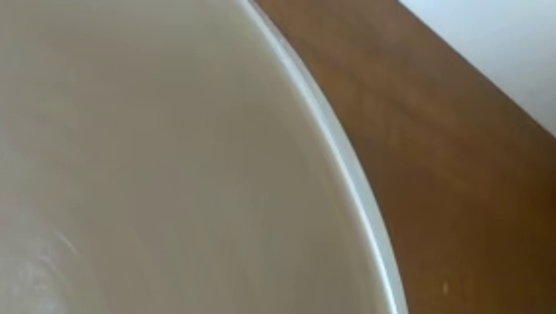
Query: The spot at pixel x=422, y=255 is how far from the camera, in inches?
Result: ~20.5 in
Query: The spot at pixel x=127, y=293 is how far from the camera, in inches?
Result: ~5.0 in
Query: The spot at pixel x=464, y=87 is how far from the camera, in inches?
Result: ~25.1 in
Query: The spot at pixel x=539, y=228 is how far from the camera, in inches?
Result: ~27.3 in
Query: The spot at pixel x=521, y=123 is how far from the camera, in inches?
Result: ~28.4 in
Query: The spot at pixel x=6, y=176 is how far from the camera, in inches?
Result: ~5.2 in
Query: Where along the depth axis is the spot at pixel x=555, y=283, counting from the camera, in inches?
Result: ~27.3 in
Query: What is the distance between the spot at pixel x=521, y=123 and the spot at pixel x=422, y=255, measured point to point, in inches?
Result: ~11.3 in
